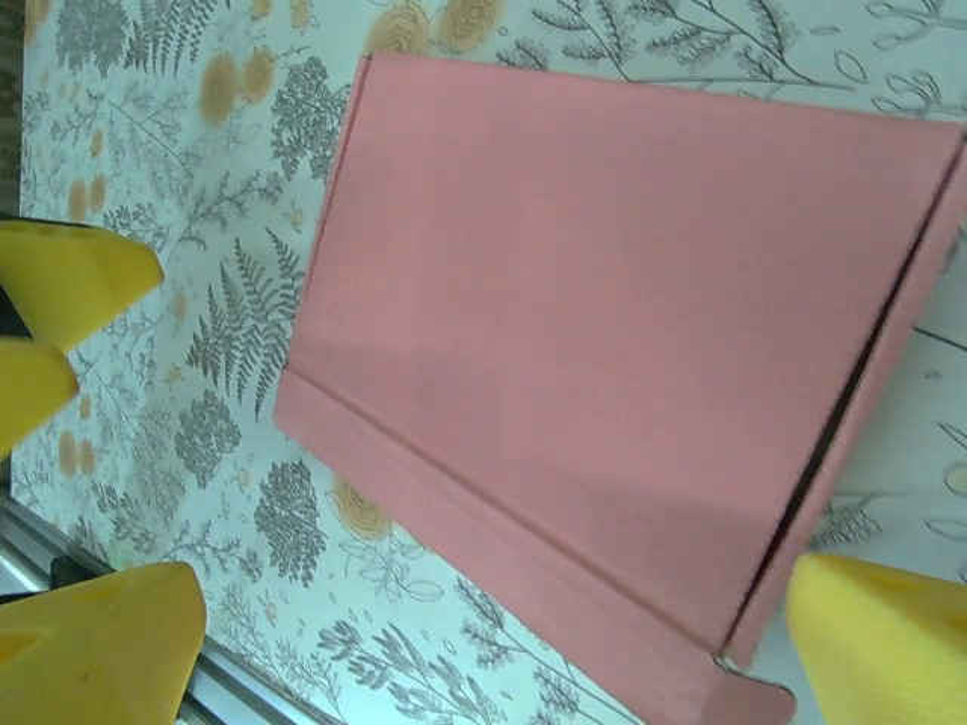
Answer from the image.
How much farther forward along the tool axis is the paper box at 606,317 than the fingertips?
The paper box at 606,317: 0.082 metres.
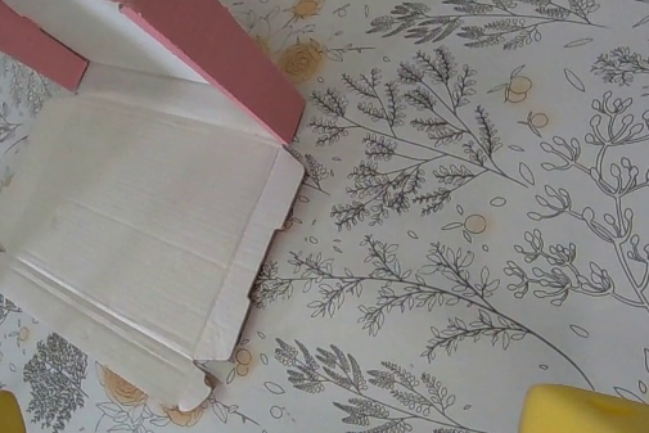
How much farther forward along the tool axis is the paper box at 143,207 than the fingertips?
The paper box at 143,207: 0.223 metres.
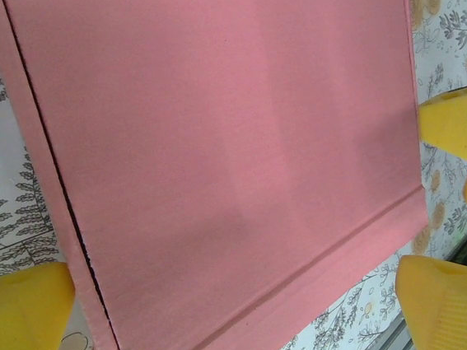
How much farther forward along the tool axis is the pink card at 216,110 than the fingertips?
The pink card at 216,110: 0.037 metres.
